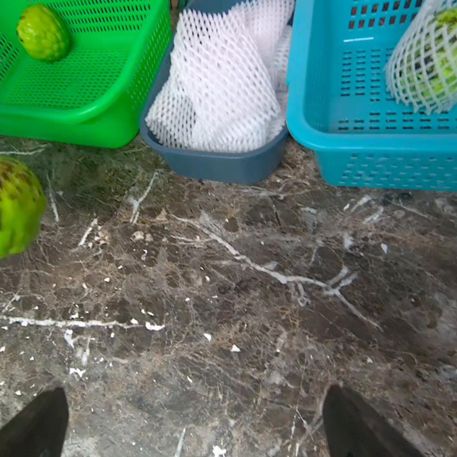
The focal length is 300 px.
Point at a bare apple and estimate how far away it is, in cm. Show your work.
Position in the image: (44, 34)
Opposite edges: (23, 46), (64, 20)
Apparent span = √((64 − 23)² + (46 − 20)²) = 49 px
True span ≈ 7.8 cm
Distance from the camera = focal length × true span / apparent span = 300 × 7.8 / 49 = 47.8 cm
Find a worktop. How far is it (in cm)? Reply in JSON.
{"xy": [228, 287], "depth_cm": 30.1}
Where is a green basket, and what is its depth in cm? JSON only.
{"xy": [27, 113], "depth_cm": 33.0}
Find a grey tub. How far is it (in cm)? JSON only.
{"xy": [219, 168], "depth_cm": 30.5}
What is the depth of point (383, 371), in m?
0.24
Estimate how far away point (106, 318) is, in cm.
32.4
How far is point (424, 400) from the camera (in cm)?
22.8
